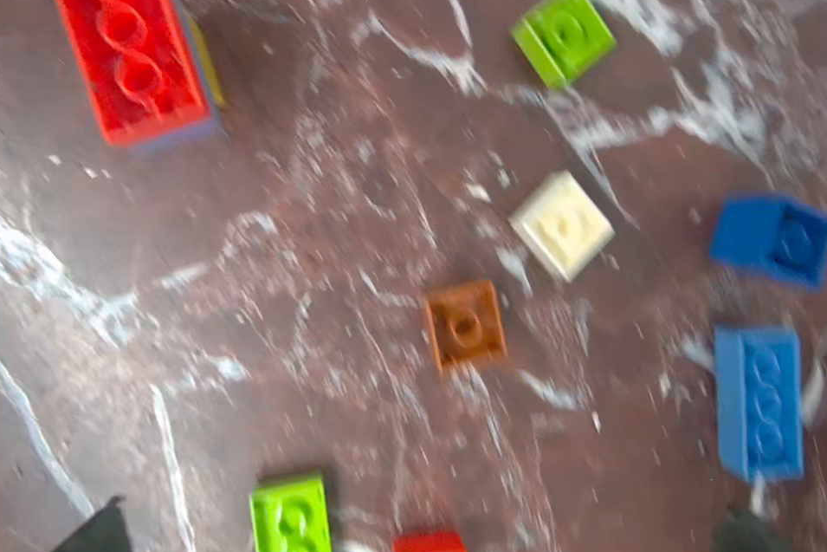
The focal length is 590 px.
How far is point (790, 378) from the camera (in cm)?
28.9
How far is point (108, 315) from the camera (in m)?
0.259
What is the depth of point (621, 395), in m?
0.298
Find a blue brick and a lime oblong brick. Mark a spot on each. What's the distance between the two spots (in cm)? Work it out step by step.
Blue brick: at (758, 356), depth ≈ 28.7 cm
Lime oblong brick: at (290, 504), depth ≈ 26.2 cm
Difference across the image ≈ 23.1 cm
Depth difference = 28.7 - 26.2 = 2.5 cm
Total distance = √(difference across the image² + depth difference²) = √(23.1² + 2.5²) = 23.2 cm
